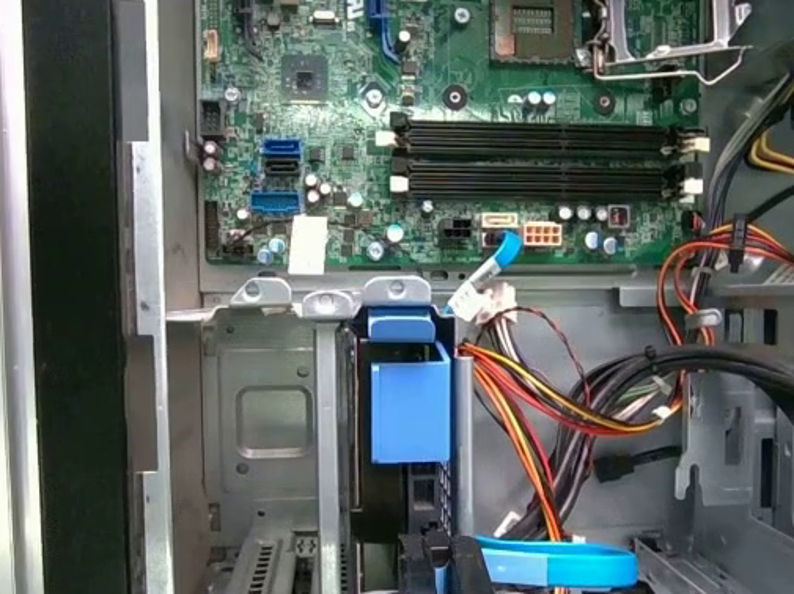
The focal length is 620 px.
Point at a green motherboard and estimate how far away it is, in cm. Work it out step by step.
Position in the image: (357, 58)
Edge pixels: (200, 104), (697, 104)
Apparent size = 697 - 200 = 497 px
Physical size ~ 24.0 cm
Distance from the camera = focal length * physical size / apparent size = 620 * 24.0 / 497 = 29.9 cm
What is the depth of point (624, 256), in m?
0.309
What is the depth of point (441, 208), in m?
0.297
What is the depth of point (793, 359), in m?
0.250
